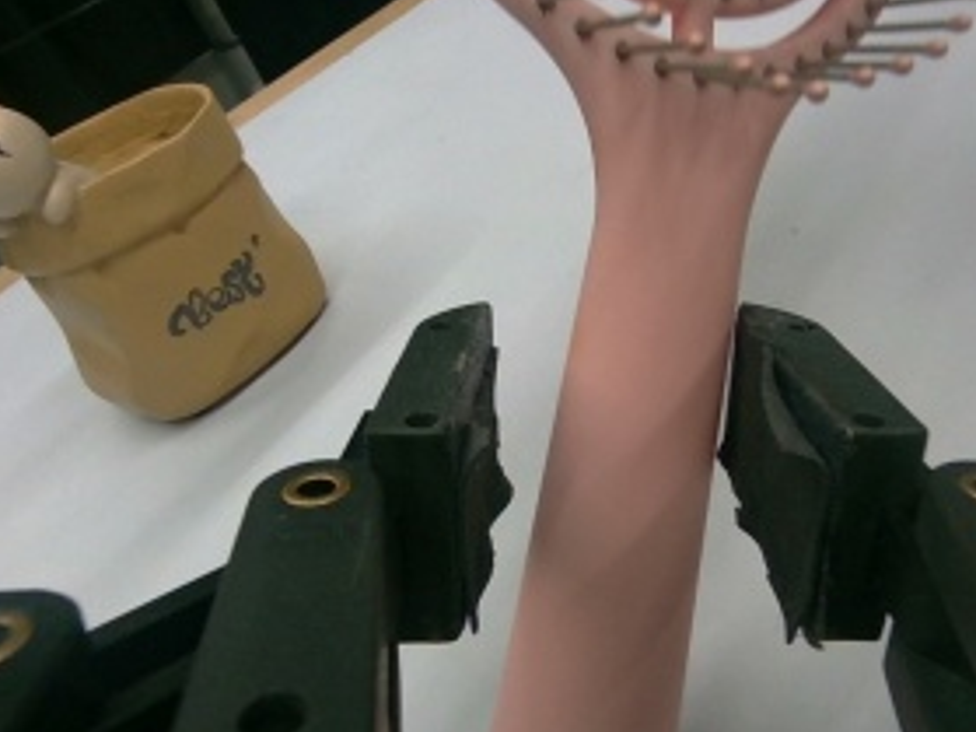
Figure out the length of the tan pouch. A rough figure will do. Reply in plain English.
Answer: Looks like 4 inches.
Depth to the pink hairbrush, please. A rough figure will do. Reply in plain English.
Answer: Approximately 4 inches.
Grasp planning: width of the tan pouch? A rough figure will do. Reply in plain English.
Answer: My estimate is 3 inches.
How far is it from the tan pouch at (173, 278) over to the pink hairbrush at (690, 99)? A rough figure will do. Reply in plain English.
Answer: It's about 7 inches.
